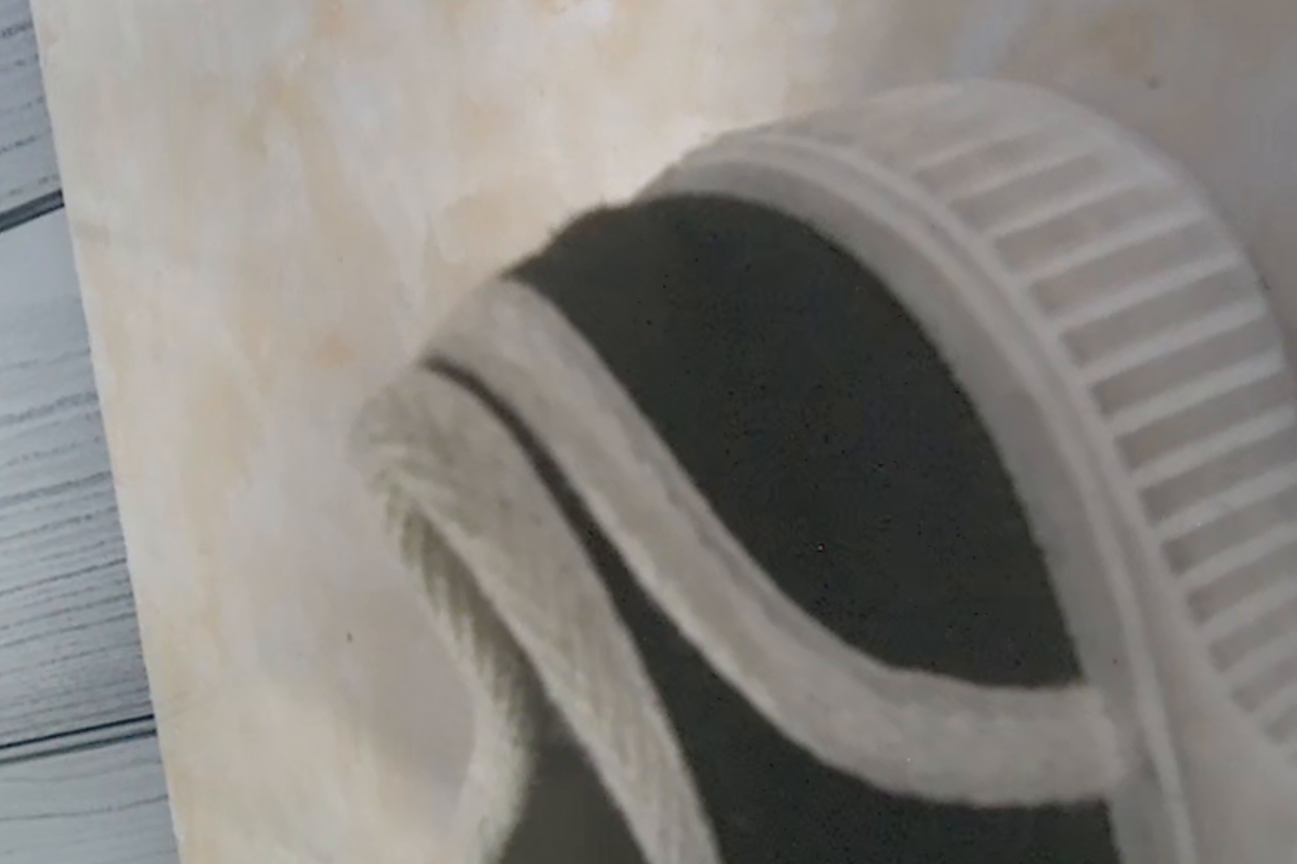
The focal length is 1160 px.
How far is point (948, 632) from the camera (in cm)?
8.7
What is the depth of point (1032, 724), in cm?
8.8
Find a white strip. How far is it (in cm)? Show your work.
Location: (875, 707)
Opposite edges: (511, 407), (1066, 801)
Span in pixels = sqrt((1066 - 511)^2 + (801 - 407)^2) = 681 px
Actual span ≈ 5.0 cm
Depth = focal length * actual span / span in pixels = 1160 * 5.0 / 681 = 8.5 cm
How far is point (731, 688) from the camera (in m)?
0.085
